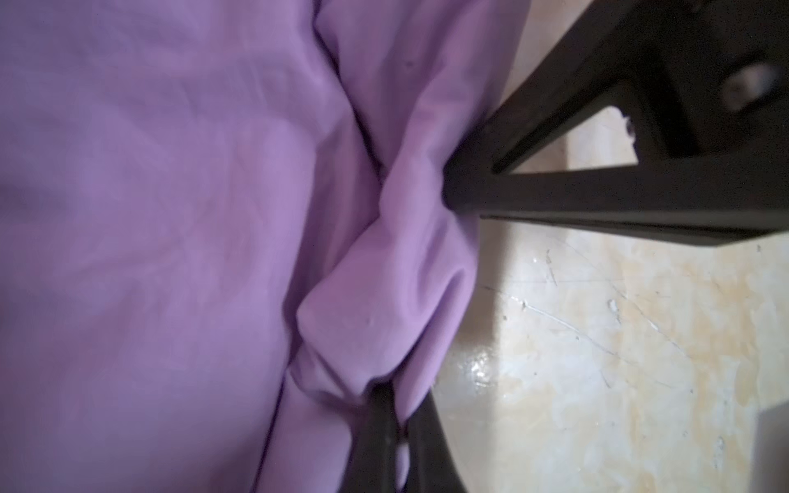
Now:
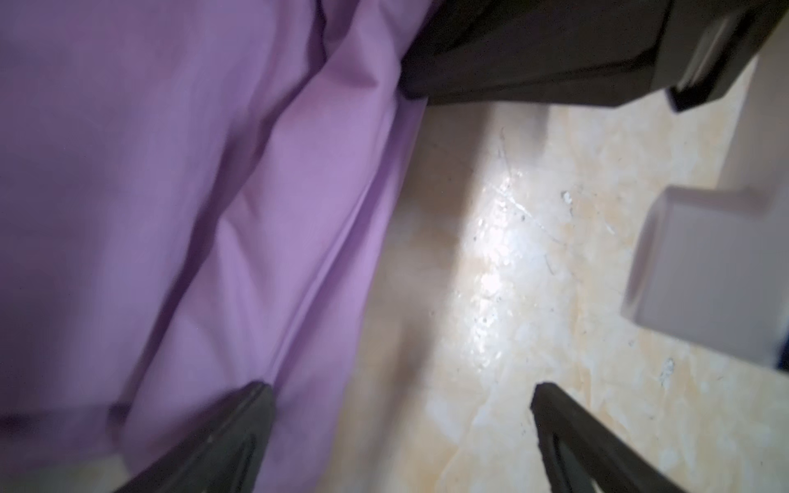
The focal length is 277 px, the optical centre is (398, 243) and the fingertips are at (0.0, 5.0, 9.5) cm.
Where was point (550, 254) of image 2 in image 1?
[605, 368]
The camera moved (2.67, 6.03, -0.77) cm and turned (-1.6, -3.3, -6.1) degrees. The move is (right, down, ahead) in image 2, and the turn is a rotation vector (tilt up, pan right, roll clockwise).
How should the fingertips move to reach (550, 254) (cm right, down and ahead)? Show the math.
In image 1: (605, 368)
Lens distortion: small
Corrected for the turn = (605, 368) rotated by (1.6, 3.3, 6.1) degrees = (613, 387)
Disparity in y = 387 - 254 = 133 px
Pixels from centre = 387 - 243 = 144 px
Depth = (focal length * move down - pixels from centre * move ahead) / disparity = (277 * 6.03 - 144 * (-0.77)) / 133 = (1670.31 - (-110.88)) / 133 = 1781.19 / 133 = 13.4 cm
Right of the camera = (x - centre x) * depth / focal length = (550 - 398) * 13.4 / 277 = 7.4 cm
Down from the camera = (y - centre y) * depth / focal length = (254 - 243) * 13.4 / 277 = 0.5 cm
Offset = (right, down, depth) - fingertips = (7.4, 0.5, 13.4) - (0.0, 5.0, 9.5) = (7.4, -4.5, 3.9) cm
Would closing now pinch that exact spot? no
